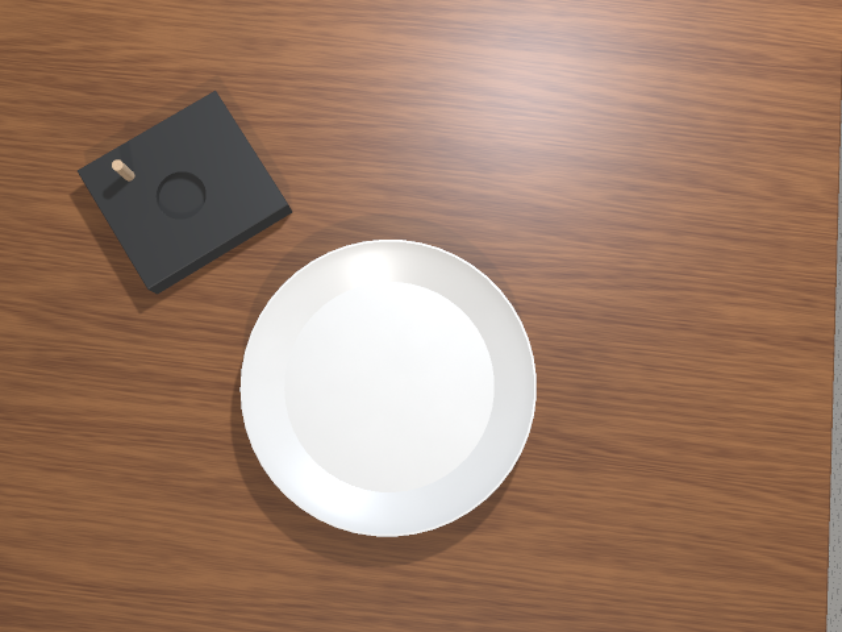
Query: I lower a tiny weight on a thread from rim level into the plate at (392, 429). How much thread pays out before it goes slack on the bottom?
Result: 0.5 inches
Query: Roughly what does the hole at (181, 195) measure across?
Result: 1.1 inches
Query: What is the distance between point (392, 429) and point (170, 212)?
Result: 6.6 inches
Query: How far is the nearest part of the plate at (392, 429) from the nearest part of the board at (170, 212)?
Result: 1.3 inches
